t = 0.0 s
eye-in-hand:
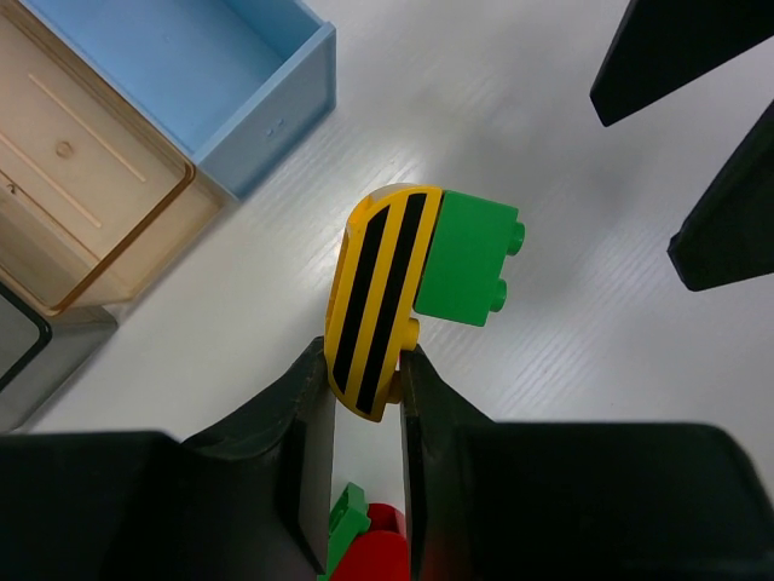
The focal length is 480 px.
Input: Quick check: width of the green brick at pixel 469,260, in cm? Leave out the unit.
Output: 1.9
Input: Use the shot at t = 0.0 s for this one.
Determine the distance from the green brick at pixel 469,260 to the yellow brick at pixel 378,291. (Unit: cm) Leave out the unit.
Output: 2.4
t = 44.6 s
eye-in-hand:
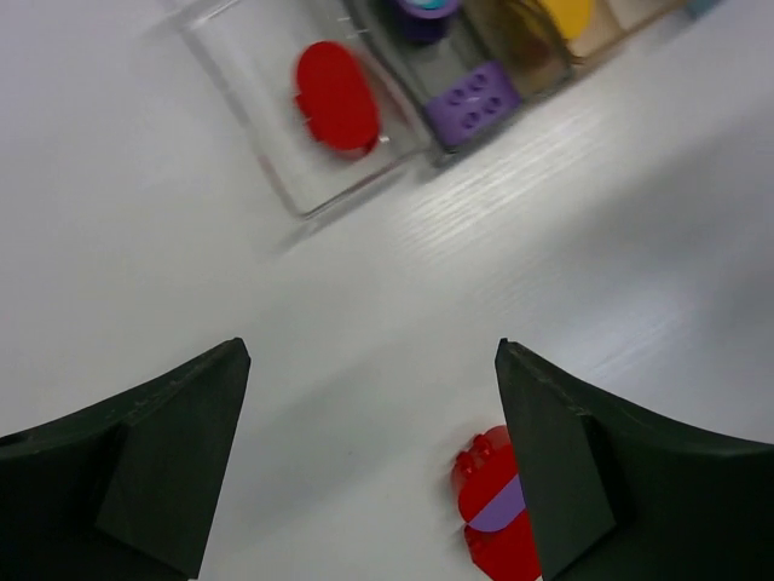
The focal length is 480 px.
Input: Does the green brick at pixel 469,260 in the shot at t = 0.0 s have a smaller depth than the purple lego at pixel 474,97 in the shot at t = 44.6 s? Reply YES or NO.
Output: YES.
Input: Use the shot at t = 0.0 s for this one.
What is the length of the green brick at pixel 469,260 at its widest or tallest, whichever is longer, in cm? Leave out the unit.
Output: 3.1
